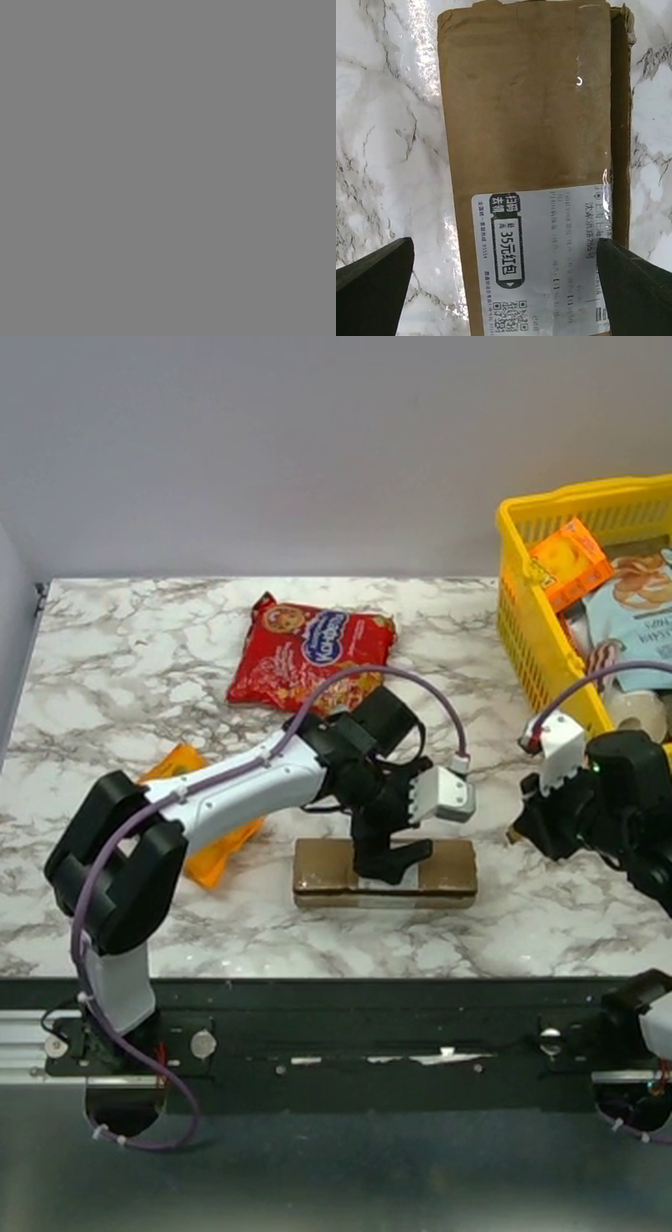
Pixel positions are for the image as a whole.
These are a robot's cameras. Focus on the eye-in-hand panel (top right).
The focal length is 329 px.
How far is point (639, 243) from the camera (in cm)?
23.6
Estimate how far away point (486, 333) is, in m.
0.158
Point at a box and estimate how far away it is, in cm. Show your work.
Pixel: (532, 151)
Opposite edges: (454, 202), (611, 200)
Span in the image = √((611 - 454)² + (202 - 200)²) = 157 px
Physical span ≈ 7.0 cm
Depth = focal length · physical span / span in the image = 329 · 7.0 / 157 = 14.7 cm
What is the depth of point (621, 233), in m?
0.155
